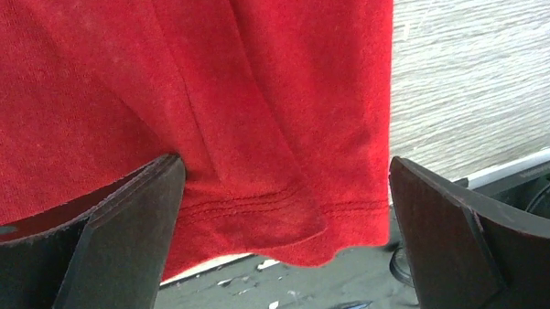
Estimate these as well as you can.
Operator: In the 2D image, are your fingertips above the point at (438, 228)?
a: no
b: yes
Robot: b
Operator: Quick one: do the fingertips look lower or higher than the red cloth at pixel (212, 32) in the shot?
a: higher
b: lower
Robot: b
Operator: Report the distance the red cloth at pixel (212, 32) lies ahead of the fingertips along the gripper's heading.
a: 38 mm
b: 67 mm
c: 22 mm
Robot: a
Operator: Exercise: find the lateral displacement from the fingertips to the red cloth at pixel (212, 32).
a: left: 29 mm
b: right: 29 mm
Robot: a
